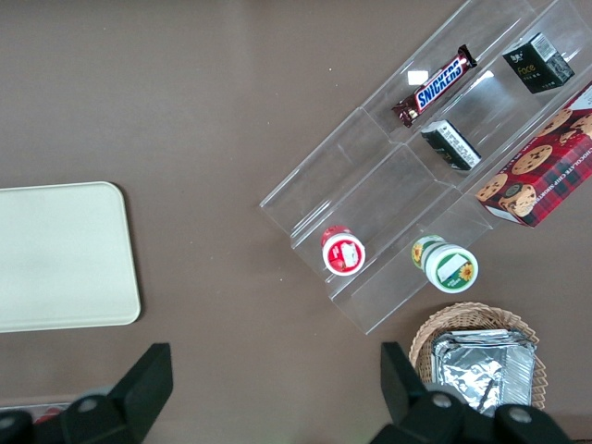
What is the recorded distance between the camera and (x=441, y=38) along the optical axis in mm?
563

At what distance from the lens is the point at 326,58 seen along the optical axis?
57.7 centimetres

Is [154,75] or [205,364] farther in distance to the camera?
[205,364]

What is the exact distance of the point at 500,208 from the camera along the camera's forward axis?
436 mm

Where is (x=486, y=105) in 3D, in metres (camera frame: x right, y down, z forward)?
(0.287, -0.177, 0.575)

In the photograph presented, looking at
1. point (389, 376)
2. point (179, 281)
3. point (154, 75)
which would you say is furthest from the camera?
point (179, 281)

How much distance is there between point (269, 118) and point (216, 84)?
0.322 ft

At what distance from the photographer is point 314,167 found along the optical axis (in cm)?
60.4

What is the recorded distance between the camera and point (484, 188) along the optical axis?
0.494 meters

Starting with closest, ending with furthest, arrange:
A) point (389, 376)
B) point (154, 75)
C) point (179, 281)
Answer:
1. point (389, 376)
2. point (154, 75)
3. point (179, 281)

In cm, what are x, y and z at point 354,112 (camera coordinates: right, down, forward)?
(8.5, -17.1, 58.7)

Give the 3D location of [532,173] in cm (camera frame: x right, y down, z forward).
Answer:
(26.0, -5.2, 41.7)

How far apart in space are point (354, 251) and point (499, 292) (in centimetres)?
36.3

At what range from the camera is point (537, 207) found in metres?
0.397

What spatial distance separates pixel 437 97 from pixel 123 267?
0.573m

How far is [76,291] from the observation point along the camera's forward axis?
65.4 centimetres

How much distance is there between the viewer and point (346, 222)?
24.48 inches

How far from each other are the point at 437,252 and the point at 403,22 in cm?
37.9

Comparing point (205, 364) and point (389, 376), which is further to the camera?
point (205, 364)

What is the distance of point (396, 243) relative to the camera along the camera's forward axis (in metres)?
0.615

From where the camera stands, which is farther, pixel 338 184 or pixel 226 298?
pixel 226 298

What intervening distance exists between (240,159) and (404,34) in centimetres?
32.2

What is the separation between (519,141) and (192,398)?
0.695 m
